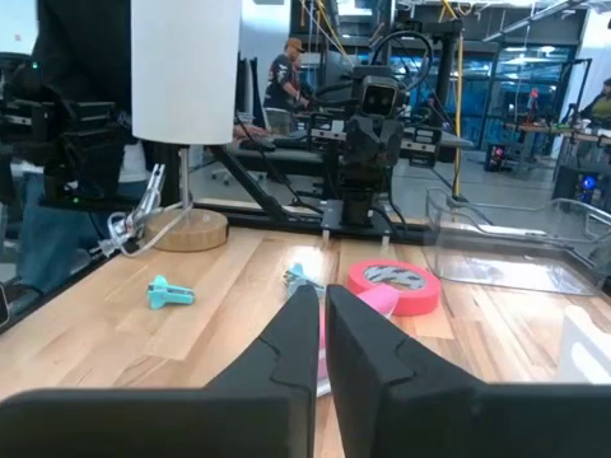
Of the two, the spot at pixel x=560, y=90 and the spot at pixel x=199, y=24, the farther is the spot at pixel x=560, y=90.
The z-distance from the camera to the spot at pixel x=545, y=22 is 5.129m.
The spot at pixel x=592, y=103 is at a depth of 4.950m.
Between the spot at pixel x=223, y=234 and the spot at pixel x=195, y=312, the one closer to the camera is the spot at pixel x=195, y=312.
